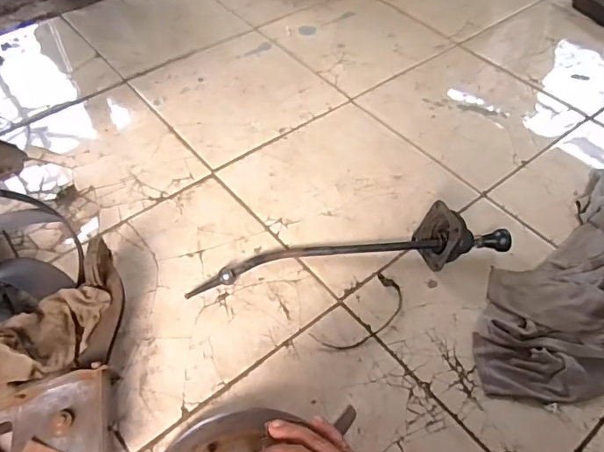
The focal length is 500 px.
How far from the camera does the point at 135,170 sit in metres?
1.043

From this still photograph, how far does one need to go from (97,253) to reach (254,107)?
537 mm

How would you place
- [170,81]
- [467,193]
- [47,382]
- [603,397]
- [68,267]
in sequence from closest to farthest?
[47,382]
[603,397]
[68,267]
[467,193]
[170,81]

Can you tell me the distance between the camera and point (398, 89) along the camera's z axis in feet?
4.019

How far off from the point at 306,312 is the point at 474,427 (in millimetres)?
313

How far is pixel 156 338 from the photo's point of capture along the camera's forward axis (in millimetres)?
823

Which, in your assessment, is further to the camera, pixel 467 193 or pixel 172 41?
pixel 172 41

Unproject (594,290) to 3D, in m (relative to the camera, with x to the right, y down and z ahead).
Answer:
(0.493, 0.109, 0.844)

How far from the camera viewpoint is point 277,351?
2.681 ft

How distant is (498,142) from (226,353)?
0.748 meters

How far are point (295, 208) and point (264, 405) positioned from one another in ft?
1.276

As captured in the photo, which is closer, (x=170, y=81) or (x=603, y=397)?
(x=603, y=397)

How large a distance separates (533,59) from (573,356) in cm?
84.0

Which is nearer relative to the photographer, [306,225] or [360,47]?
[306,225]

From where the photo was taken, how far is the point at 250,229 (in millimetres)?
964

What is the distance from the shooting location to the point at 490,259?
927 mm

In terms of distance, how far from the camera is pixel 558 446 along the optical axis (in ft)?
2.360

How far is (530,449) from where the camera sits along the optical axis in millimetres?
720

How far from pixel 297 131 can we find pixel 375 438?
66.9cm

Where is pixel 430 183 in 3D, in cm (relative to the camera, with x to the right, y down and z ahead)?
(26.8, -9.0, 104.9)

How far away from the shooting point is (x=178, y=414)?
0.749 metres

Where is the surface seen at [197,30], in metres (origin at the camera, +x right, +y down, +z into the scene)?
(-0.280, -0.524, 1.341)

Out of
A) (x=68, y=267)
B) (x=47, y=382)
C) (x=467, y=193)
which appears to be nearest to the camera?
(x=47, y=382)
